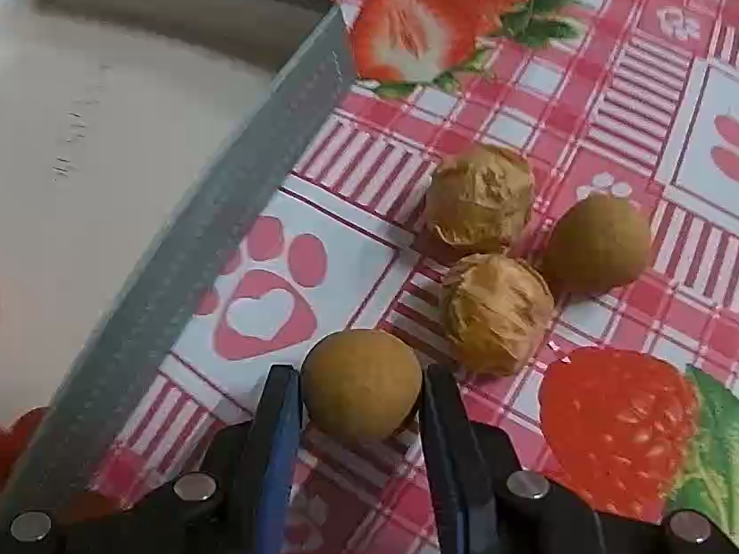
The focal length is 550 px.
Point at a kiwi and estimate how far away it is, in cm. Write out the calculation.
Position in the image: (358, 374)
Edges: (301, 386), (420, 386)
Apparent span = 420 - 301 = 119 px
Actual span ≈ 2.5 cm
Distance = focal length · actual span / apparent span = 550 · 2.5 / 119 = 11.6 cm
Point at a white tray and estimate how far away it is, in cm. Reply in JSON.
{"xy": [50, 140], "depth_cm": 19.8}
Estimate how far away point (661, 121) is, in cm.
15.8
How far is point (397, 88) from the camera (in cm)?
18.2
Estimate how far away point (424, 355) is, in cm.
14.0
